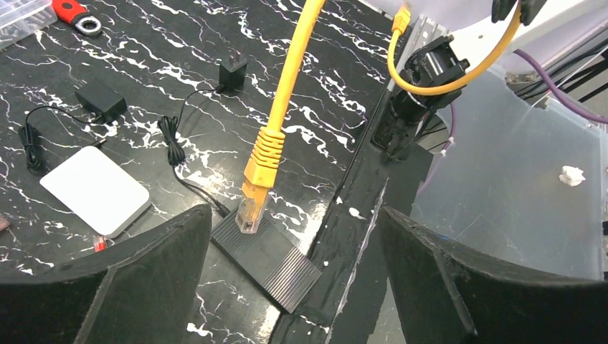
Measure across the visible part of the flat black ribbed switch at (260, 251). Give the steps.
Real span ~ 13.6 cm
Edges: (226, 217), (304, 295)
Span in the image = sqrt((304 - 226)**2 + (295 - 217)**2) = 110 px
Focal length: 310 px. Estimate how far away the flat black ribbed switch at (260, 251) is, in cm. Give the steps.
Distance from the camera = focal length * real span / span in the image = 310 * 13.6 / 110 = 38.3 cm
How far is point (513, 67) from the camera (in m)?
0.70
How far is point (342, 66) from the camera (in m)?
0.58
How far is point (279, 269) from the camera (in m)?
0.38
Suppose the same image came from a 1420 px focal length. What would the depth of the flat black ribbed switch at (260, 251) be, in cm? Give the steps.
Distance from the camera = focal length * real span / span in the image = 1420 * 13.6 / 110 = 175.6 cm
